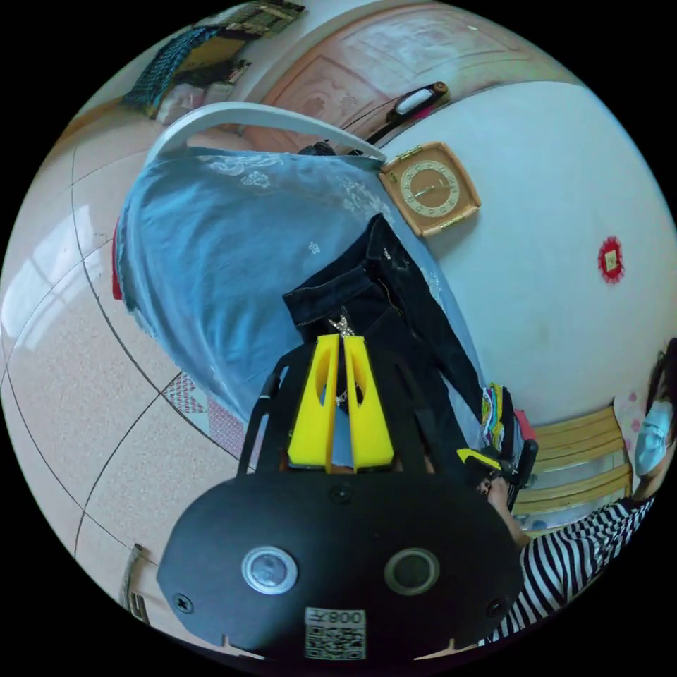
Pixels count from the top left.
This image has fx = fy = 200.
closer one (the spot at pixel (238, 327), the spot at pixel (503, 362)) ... the spot at pixel (238, 327)
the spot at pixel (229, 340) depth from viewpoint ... 8.8 inches
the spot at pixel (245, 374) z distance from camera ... 9.3 inches
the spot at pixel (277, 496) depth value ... 1.8 inches
